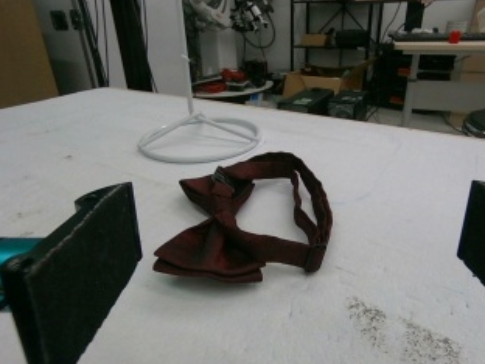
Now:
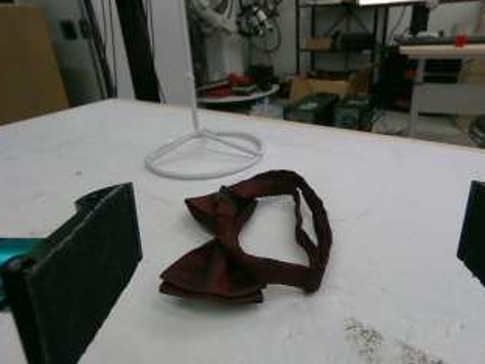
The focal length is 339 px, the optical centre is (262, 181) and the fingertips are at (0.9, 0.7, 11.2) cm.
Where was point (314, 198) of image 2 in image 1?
[313, 180]
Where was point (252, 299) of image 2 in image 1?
[251, 277]
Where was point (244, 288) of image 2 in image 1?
[243, 266]
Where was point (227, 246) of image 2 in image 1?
[224, 224]
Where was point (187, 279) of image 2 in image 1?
[182, 256]
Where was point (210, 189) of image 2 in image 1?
[206, 171]
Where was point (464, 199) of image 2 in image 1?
[464, 188]
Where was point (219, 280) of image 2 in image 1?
[216, 258]
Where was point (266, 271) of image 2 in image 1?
[265, 249]
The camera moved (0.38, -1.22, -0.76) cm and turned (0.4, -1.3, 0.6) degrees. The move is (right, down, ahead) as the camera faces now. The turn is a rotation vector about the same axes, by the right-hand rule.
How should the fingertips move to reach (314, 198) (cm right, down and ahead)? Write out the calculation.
In image 1: (313, 180)
Lens distortion: small
Without the rotation = (313, 180) rotated by (-0.4, 1.3, -0.6) degrees = (321, 182)
Disparity in y = 182 - 198 = -16 px
Pixels from centre = 182 - 181 = 1 px
Depth = (focal length * move down - pixels from centre * move ahead) / disparity = (339 * (-1.22) - 1 * (-0.76)) / (-16) = (-413.58 - (-0.76)) / (-16) = -412.82 / (-16) = 25.8 cm
Right of the camera = (x - centre x) * depth / focal length = (314 - 262) * 25.8 / 339 = 4.0 cm
Down from the camera = (y - centre y) * depth / focal length = (198 - 181) * 25.8 / 339 = 1.3 cm
From the fingertips = (right, down, depth) - fingertips = (4.0, 1.3, 25.8) - (0.9, 0.7, 11.2) = (3.1, 0.6, 14.6) cm
Would closing now pinch that exact spot? no
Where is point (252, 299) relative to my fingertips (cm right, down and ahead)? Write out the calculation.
In image 1: (251, 277)
Lens distortion: small
Without the rotation = (251, 277) rotated by (-0.4, 1.3, -0.6) degrees = (260, 280)
Disparity in y = 280 - 299 = -19 px
Pixels from centre = 280 - 181 = 99 px
Depth = (focal length * move down - pixels from centre * move ahead) / disparity = (339 * (-1.22) - 99 * (-0.76)) / (-19) = (-413.58 - (-75.24)) / (-19) = -338.34 / (-19) = 17.8 cm
Right of the camera = (x - centre x) * depth / focal length = (252 - 262) * 17.8 / 339 = -0.5 cm
Down from the camera = (y - centre y) * depth / focal length = (299 - 181) * 17.8 / 339 = 6.2 cm
From the fingertips = (right, down, depth) - fingertips = (-0.5, 6.2, 17.8) - (0.9, 0.7, 11.2) = (-1.4, 5.5, 6.6) cm
Would closing now pinch that exact spot? no
